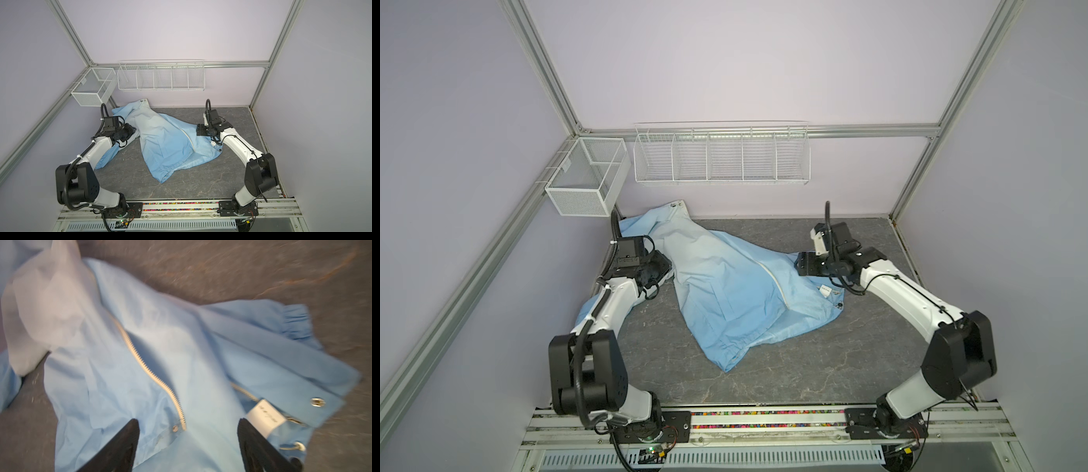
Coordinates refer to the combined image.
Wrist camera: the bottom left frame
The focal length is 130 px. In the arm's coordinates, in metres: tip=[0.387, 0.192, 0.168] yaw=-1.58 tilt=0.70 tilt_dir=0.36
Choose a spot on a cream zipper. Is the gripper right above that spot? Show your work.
Cream zipper: pixel (148, 370)
Going straight down, the gripper lands at: (207, 400)
Error right in the image ≈ -0.087 m
Error up in the image ≈ 0.043 m
Image right, in the arm's axes = (cos(yaw), sin(yaw)) = (cos(-1.58), sin(-1.58)) = (-0.009, -1.000)
Image up, in the arm's axes = (-sin(yaw), cos(yaw)) = (1.000, -0.009)
Move = error right × image right + error up × image up = -0.087 × (-0.009, -1.000) + 0.043 × (1.000, -0.009) = (0.044, 0.087) m
Target = tip + move = (0.387, 0.192) + (0.044, 0.087) = (0.431, 0.279) m
Distance to move = √(0.044² + 0.087²) = 0.097 m
Lined up (within 0.02 m)? 0.097 ≥ 0.02, so no
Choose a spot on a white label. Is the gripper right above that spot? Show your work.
White label: pixel (265, 419)
Going straight down, the gripper lands at: (207, 400)
Error right in the image ≈ 0.082 m
Error up in the image ≈ -0.025 m
Image right, in the arm's axes = (cos(yaw), sin(yaw)) = (cos(-1.58), sin(-1.58)) = (-0.009, -1.000)
Image up, in the arm's axes = (-sin(yaw), cos(yaw)) = (1.000, -0.009)
Move = error right × image right + error up × image up = 0.082 × (-0.009, -1.000) + (-0.025) × (1.000, -0.009) = (-0.026, -0.082) m
Target = tip + move = (0.387, 0.192) + (-0.026, -0.082) = (0.361, 0.110) m
Distance to move = √((-0.026)² + (-0.082)²) = 0.086 m
Lined up (within 0.02 m)? 0.086 ≥ 0.02, so no
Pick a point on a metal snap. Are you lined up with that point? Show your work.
Metal snap: pixel (317, 401)
Going straight down, the gripper lands at: (207, 400)
Error right in the image ≈ 0.143 m
Error up in the image ≈ 0.001 m
Image right, in the arm's axes = (cos(yaw), sin(yaw)) = (cos(-1.58), sin(-1.58)) = (-0.009, -1.000)
Image up, in the arm's axes = (-sin(yaw), cos(yaw)) = (1.000, -0.009)
Move = error right × image right + error up × image up = 0.143 × (-0.009, -1.000) + 0.001 × (1.000, -0.009) = (0.000, -0.143) m
Target = tip + move = (0.387, 0.192) + (0.000, -0.143) = (0.387, 0.049) m
Distance to move = √(0.000² + (-0.143)²) = 0.143 m
Lined up (within 0.02 m)? 0.143 ≥ 0.02, so no
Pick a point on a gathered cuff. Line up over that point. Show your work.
Gathered cuff: pixel (293, 320)
Going straight down, the gripper lands at: (207, 400)
Error right in the image ≈ 0.141 m
Error up in the image ≈ 0.117 m
Image right, in the arm's axes = (cos(yaw), sin(yaw)) = (cos(-1.58), sin(-1.58)) = (-0.009, -1.000)
Image up, in the arm's axes = (-sin(yaw), cos(yaw)) = (1.000, -0.009)
Move = error right × image right + error up × image up = 0.141 × (-0.009, -1.000) + 0.117 × (1.000, -0.009) = (0.116, -0.142) m
Target = tip + move = (0.387, 0.192) + (0.116, -0.142) = (0.503, 0.050) m
Distance to move = √(0.116² + (-0.142)²) = 0.183 m
Lined up before the move (within 0.02 m)? 0.183 ≥ 0.02, so no
